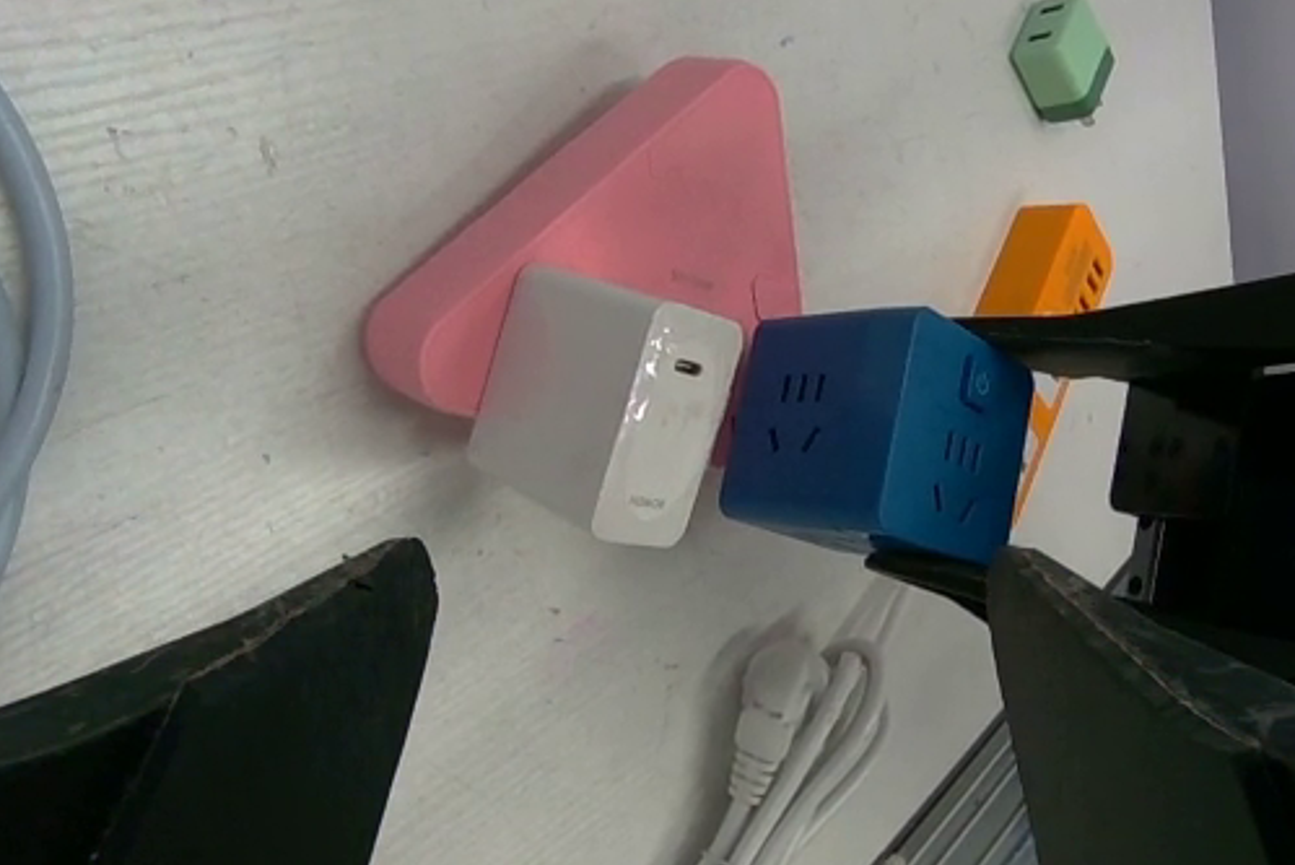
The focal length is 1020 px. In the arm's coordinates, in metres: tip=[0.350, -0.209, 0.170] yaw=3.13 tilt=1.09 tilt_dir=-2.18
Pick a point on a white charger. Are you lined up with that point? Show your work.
White charger: pixel (611, 380)
Where the gripper would land if lowered vertically: (280, 496)
Offset right in the image ~ 0.040 m
Offset up in the image ~ 0.027 m
Image right, in the arm's axes = (cos(yaw), sin(yaw)) = (cos(3.13), sin(3.13)) = (-1.000, 0.012)
Image up, in the arm's axes = (-sin(yaw), cos(yaw)) = (-0.012, -1.000)
Move = offset right * image right + offset up * image up = 0.040 * (-1.000, 0.012) + 0.027 * (-0.012, -1.000) = (-0.040, -0.027) m
New position = tip + move = (0.350, -0.209) + (-0.040, -0.027) = (0.310, -0.236) m
Distance to move = sqrt((-0.040)**2 + (-0.027)**2) = 0.048 m
Lined up (within 0.02 m)? 0.048 >= 0.02, so no
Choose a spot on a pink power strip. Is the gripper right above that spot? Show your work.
Pink power strip: pixel (668, 198)
Where the gripper would land if lowered vertically: (280, 496)
Offset right in the image ~ 0.088 m
Offset up in the image ~ 0.078 m
Image right, in the arm's axes = (cos(yaw), sin(yaw)) = (cos(3.13), sin(3.13)) = (-1.000, 0.012)
Image up, in the arm's axes = (-sin(yaw), cos(yaw)) = (-0.012, -1.000)
Move = offset right * image right + offset up * image up = 0.088 * (-1.000, 0.012) + 0.078 * (-0.012, -1.000) = (-0.089, -0.077) m
New position = tip + move = (0.350, -0.209) + (-0.089, -0.077) = (0.261, -0.286) m
Distance to move = sqrt((-0.089)**2 + (-0.077)**2) = 0.118 m
Lined up (within 0.02 m)? 0.118 >= 0.02, so no
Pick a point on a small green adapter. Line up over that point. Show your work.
Small green adapter: pixel (1060, 53)
Where the gripper would land if lowered vertically: (280, 496)
Offset right in the image ~ 0.339 m
Offset up in the image ~ 0.180 m
Image right, in the arm's axes = (cos(yaw), sin(yaw)) = (cos(3.13), sin(3.13)) = (-1.000, 0.012)
Image up, in the arm's axes = (-sin(yaw), cos(yaw)) = (-0.012, -1.000)
Move = offset right * image right + offset up * image up = 0.339 * (-1.000, 0.012) + 0.180 * (-0.012, -1.000) = (-0.341, -0.176) m
New position = tip + move = (0.350, -0.209) + (-0.341, -0.176) = (0.009, -0.385) m
Distance to move = sqrt((-0.341)**2 + (-0.176)**2) = 0.384 m
Already lined up (within 0.02 m)? 0.384 >= 0.02, so no
